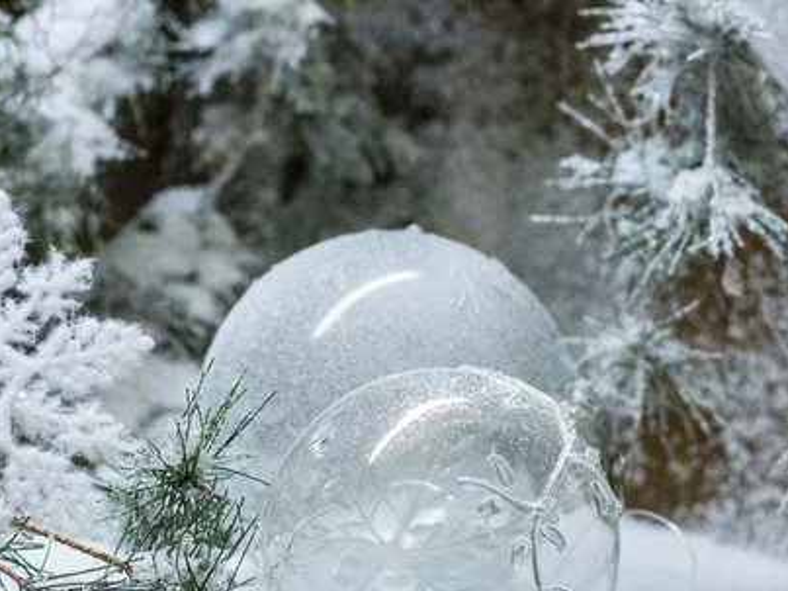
the frosted glass ornament near [372, 329] end-to-end length:
9 centimetres
depth to the pine branch near [188, 539]:
45 centimetres
